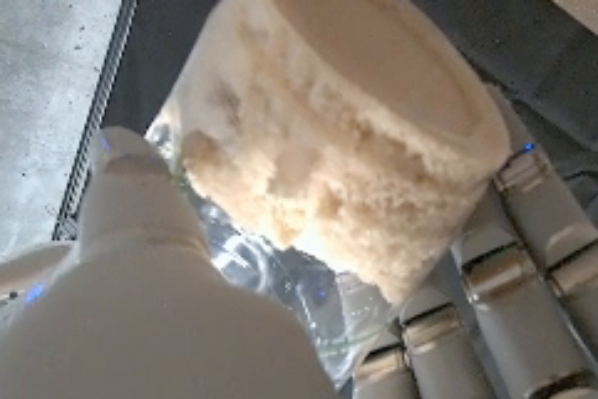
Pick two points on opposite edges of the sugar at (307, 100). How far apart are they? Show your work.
Actual size: about 5.8 cm
Endpoints: (203, 27), (467, 213)
Apparent size = sqrt((467 - 203)^2 + (213 - 27)^2) = 323 px
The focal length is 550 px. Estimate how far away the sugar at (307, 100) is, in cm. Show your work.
Distance from the camera = focal length * actual size / apparent size = 550 * 5.8 / 323 = 9.9 cm
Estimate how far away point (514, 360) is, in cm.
10.1
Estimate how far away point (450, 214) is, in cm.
10.8
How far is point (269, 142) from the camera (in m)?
0.10
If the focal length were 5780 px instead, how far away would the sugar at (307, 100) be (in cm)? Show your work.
Distance from the camera = focal length * actual size / apparent size = 5780 * 5.8 / 323 = 103.8 cm
